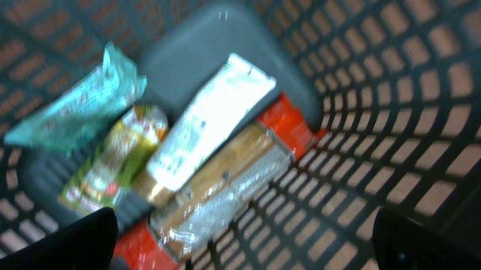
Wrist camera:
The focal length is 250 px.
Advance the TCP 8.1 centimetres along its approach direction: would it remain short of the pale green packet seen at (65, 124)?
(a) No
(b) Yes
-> (b) Yes
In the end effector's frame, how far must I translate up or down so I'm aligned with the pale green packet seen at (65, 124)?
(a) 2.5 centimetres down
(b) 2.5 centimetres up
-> (a) 2.5 centimetres down
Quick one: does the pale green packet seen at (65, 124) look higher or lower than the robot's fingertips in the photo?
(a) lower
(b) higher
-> (b) higher
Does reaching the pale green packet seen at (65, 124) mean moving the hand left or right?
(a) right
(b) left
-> (b) left
